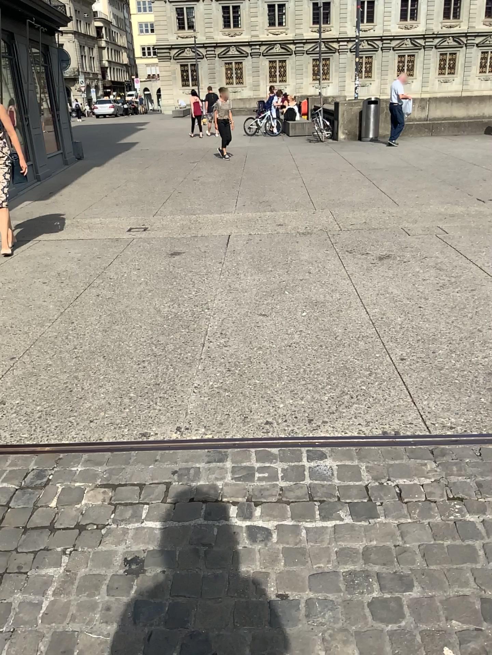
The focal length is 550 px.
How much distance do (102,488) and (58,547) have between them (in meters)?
0.31

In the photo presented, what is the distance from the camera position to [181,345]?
11.6 ft

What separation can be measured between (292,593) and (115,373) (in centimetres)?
182

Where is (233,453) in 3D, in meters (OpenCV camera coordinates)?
(-0.05, 0.59, 2.42)

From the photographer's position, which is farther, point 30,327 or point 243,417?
point 30,327

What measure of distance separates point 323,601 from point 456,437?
1.09 meters

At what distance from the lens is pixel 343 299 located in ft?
14.0

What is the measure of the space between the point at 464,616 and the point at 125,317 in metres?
3.03

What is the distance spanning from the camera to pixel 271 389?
116 inches

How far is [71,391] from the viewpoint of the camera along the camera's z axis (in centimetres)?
300

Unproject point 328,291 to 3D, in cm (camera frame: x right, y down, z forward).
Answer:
(68, -23, 445)

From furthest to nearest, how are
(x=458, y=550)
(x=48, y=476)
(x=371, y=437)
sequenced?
1. (x=371, y=437)
2. (x=48, y=476)
3. (x=458, y=550)

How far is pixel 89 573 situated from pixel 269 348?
1.91 m

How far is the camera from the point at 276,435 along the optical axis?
2.54m

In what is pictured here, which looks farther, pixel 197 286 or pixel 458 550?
pixel 197 286

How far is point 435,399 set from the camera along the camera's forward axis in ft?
9.13

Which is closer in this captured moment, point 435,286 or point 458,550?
point 458,550

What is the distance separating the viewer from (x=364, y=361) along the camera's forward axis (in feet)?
10.6

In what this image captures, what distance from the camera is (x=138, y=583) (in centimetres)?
176

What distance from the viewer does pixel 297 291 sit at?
4.49m

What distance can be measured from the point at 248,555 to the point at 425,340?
2.10 meters

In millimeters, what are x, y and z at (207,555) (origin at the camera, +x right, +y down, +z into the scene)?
(-127, 802, 1859)

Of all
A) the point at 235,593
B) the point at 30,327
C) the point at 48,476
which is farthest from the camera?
the point at 30,327
